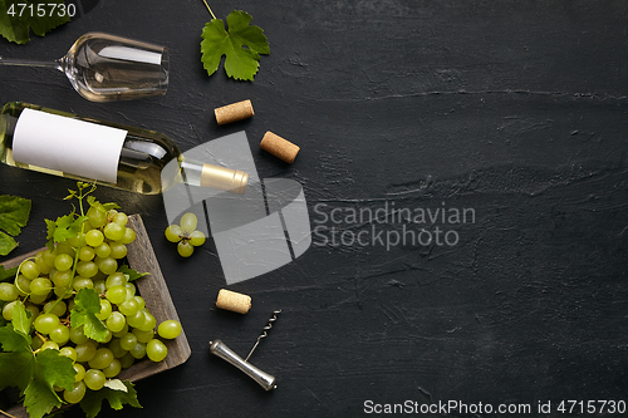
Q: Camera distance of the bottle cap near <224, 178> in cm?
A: 68.1cm
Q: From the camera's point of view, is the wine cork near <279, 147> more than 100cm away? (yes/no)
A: No
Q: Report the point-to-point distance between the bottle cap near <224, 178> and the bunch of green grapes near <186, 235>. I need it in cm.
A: 8.9cm
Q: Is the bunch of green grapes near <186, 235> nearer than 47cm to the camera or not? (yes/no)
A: No
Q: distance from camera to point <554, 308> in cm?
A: 75.3cm
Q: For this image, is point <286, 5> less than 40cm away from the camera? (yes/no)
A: No
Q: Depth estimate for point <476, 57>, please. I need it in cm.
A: 75.1cm
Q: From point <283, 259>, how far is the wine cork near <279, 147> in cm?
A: 13.5cm
